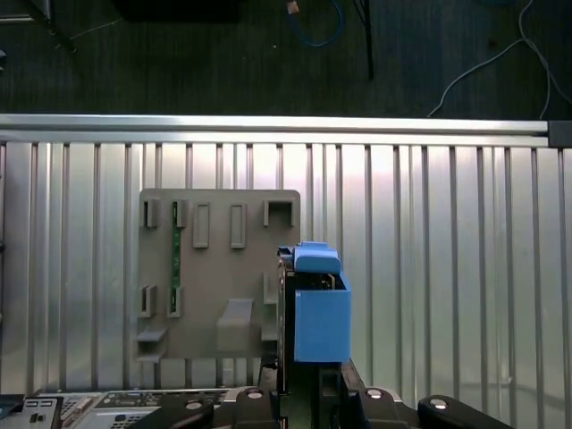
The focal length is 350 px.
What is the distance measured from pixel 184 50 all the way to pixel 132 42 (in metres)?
0.191

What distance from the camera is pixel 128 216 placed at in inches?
17.96

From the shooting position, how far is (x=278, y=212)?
458mm

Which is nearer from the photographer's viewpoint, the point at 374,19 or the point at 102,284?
the point at 102,284

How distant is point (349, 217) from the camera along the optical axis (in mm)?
473

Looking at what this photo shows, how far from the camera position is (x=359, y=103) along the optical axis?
131.8cm

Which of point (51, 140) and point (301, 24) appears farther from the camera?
point (301, 24)

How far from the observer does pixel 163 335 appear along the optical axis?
427 mm

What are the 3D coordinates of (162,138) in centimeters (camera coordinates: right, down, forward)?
(-16.2, -10.6, 46.1)

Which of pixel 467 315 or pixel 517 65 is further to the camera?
pixel 517 65

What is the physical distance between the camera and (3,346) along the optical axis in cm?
44.3

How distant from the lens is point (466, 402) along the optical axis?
0.475 meters

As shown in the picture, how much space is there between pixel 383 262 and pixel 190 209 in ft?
0.862

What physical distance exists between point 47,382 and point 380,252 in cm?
46.1

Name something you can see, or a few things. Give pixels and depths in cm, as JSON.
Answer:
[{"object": "grey fixture plate", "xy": [215, 269], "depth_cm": 45.0}]

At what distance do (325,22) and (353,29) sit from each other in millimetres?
107

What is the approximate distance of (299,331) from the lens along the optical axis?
0.385 feet

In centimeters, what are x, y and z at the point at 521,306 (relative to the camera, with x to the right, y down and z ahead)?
(32.5, 12.0, 48.3)
